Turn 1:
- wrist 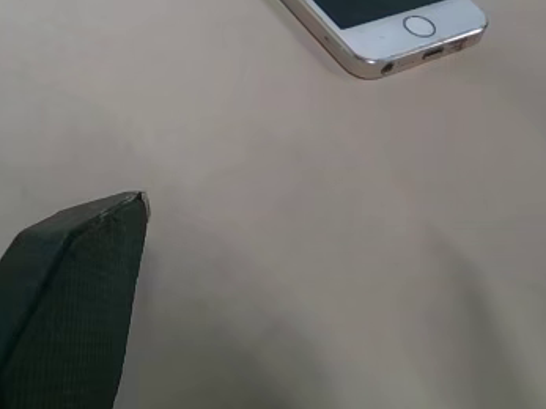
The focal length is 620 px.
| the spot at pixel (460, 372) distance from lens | 11.9 cm. |
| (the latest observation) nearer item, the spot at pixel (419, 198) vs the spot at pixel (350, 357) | The spot at pixel (350, 357). |
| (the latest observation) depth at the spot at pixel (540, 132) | 16.5 cm. |
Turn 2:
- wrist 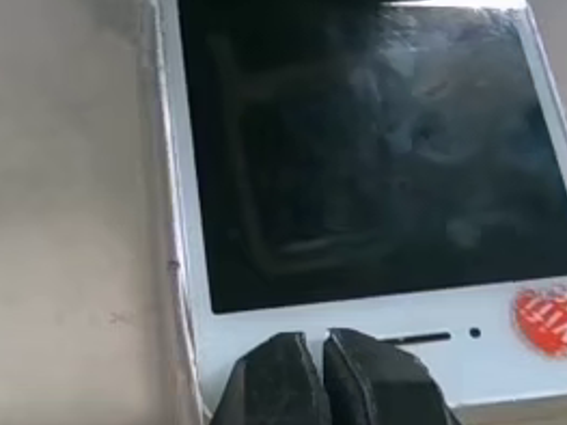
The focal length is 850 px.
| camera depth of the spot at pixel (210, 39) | 12.5 cm. |
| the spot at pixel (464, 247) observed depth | 10.9 cm. |
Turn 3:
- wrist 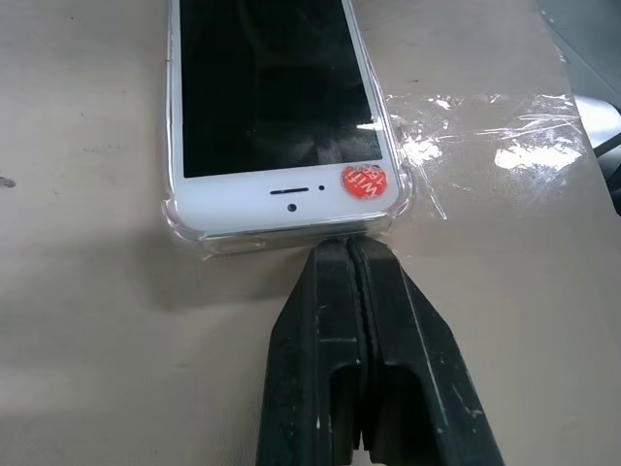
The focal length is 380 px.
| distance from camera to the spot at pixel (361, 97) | 10.6 cm. |
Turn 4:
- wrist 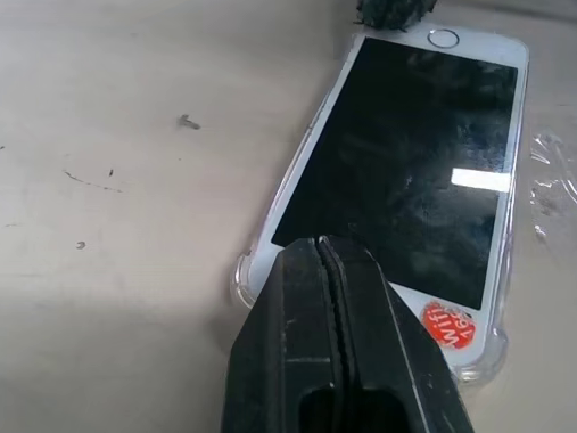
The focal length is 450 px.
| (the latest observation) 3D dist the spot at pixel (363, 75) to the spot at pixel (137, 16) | 8.9 cm. |
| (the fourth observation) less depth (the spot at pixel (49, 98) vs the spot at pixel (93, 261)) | The spot at pixel (93, 261). |
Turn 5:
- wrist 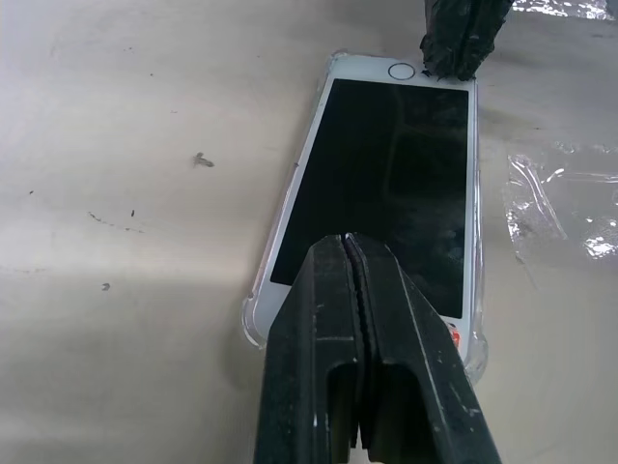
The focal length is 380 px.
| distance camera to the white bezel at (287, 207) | 11.6 cm. |
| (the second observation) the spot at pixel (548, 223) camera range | 11.1 cm. |
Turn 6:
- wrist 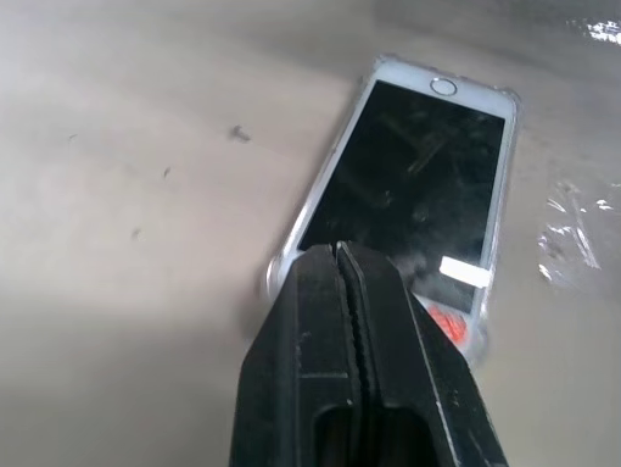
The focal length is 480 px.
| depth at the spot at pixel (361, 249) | 8.7 cm. |
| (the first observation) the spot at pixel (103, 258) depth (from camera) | 8.5 cm. |
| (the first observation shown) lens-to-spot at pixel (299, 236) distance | 13.3 cm. |
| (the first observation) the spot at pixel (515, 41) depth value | 19.0 cm. |
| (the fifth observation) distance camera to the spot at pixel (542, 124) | 14.2 cm. |
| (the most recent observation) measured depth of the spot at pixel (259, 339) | 6.9 cm. |
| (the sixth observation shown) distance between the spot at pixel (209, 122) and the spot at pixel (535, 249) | 11.3 cm. |
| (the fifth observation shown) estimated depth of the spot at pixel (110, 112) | 13.9 cm. |
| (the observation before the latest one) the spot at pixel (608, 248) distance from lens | 11.3 cm. |
